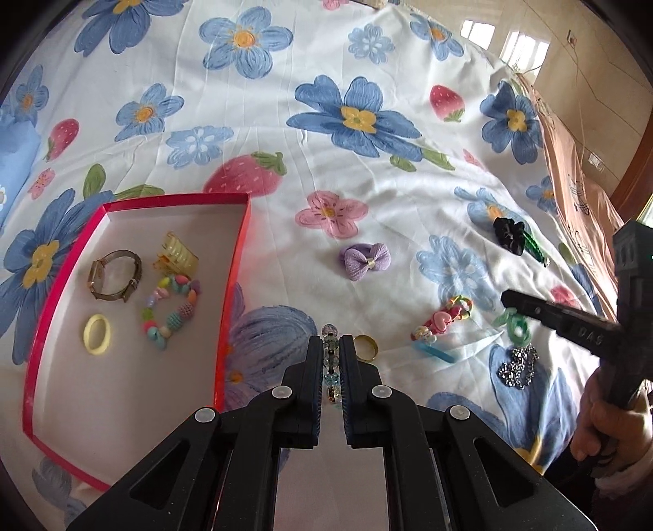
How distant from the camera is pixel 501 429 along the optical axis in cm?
14.4

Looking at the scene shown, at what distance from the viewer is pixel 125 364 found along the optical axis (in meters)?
0.145

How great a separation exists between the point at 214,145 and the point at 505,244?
47.1 centimetres

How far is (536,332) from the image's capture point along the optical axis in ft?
0.723

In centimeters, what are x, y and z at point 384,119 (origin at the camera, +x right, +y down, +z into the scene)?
(11.5, -34.2, 45.0)

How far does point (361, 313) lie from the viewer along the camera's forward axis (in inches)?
8.25

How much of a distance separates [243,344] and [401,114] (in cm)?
58.7

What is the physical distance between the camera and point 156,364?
15.2cm

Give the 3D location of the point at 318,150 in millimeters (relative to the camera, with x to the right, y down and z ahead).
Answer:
(-18, -200, 353)

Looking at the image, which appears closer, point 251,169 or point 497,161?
point 251,169

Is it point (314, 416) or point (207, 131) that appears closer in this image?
point (314, 416)

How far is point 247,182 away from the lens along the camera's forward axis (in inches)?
11.67

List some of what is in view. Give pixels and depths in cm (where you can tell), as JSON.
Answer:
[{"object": "watch", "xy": [114, 276], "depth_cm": 18.6}, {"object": "red box", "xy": [233, 265], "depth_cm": 18.8}, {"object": "flowery bed sheet", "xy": [366, 204], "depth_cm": 29.7}, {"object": "purple bow", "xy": [365, 261], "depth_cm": 23.2}, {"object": "yellow clip", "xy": [175, 258], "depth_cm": 18.5}, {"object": "pastel bead bracelet", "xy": [329, 331]}]

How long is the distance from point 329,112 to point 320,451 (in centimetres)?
53.5

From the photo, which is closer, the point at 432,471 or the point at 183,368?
the point at 432,471

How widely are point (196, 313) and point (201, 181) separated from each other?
0.690ft

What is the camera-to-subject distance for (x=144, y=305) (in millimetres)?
179

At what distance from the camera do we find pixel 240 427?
61 millimetres
